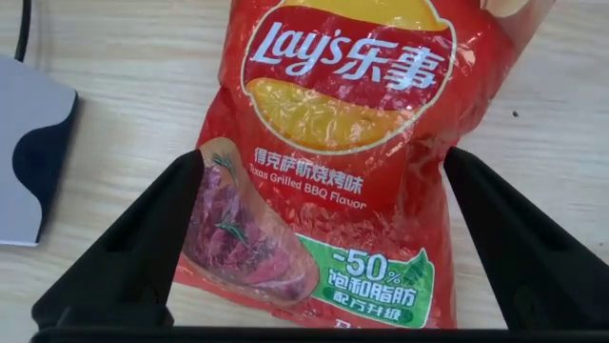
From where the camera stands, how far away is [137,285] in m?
0.072

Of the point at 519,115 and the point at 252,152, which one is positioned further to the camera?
the point at 519,115

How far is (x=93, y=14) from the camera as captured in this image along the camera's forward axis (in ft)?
0.831

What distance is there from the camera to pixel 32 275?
214mm

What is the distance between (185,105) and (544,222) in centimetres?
21.5

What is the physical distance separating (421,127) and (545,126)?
0.431 ft

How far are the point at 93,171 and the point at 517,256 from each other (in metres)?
0.250

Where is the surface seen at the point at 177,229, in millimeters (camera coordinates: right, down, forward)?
(-38, 17, 96)

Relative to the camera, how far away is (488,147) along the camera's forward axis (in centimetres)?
19.3

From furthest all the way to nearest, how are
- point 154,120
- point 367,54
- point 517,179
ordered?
point 154,120 → point 517,179 → point 367,54

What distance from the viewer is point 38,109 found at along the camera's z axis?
0.199 meters

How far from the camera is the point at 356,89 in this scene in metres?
0.122

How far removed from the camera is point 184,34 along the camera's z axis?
0.778ft

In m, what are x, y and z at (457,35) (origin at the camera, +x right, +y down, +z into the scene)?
(0.060, -0.053, 0.119)

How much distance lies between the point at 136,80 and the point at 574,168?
0.299m

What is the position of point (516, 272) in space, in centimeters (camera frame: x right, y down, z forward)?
(5.5, 2.6, 8.0)

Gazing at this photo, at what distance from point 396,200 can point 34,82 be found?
0.228 m

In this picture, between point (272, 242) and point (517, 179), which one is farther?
point (517, 179)

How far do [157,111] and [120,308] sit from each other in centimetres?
19.2

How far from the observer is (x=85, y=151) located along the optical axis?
0.226 meters

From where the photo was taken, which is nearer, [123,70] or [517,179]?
[517,179]

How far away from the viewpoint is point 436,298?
5.11 inches

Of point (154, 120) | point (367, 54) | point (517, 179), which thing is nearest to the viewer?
point (367, 54)
